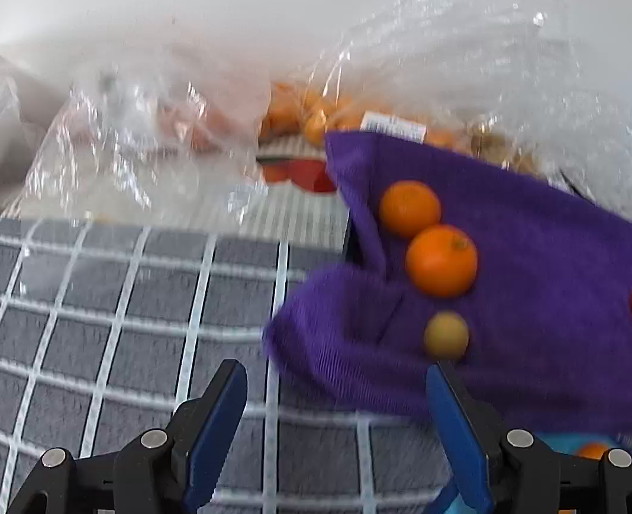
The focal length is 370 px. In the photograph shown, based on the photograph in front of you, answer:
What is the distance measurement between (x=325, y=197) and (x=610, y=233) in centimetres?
27.7

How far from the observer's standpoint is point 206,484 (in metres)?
0.070

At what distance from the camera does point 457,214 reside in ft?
0.873

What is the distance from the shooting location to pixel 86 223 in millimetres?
197

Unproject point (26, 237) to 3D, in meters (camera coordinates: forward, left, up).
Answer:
(0.181, 0.188, 0.015)

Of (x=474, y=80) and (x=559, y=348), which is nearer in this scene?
(x=559, y=348)

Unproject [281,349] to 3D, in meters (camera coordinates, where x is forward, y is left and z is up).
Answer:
(0.156, 0.015, -0.040)

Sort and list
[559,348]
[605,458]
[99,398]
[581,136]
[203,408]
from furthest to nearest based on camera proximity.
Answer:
1. [581,136]
2. [559,348]
3. [99,398]
4. [203,408]
5. [605,458]

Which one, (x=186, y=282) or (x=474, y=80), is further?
(x=474, y=80)

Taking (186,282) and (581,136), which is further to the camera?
(581,136)

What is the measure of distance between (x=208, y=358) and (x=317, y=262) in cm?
8.5

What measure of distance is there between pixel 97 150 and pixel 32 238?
0.243ft

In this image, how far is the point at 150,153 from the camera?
0.221 m

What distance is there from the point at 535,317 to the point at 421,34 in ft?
0.881

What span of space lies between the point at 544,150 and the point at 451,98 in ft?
0.352

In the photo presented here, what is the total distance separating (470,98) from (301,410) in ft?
1.090

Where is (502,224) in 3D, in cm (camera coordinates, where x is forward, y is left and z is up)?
(26.9, -15.1, 2.8)

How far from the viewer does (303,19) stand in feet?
1.061

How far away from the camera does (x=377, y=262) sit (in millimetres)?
192

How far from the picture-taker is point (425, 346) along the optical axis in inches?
6.68

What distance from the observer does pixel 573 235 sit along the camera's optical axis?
0.274 metres

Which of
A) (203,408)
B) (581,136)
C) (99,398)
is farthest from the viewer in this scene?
(581,136)

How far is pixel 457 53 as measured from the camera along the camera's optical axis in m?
0.301
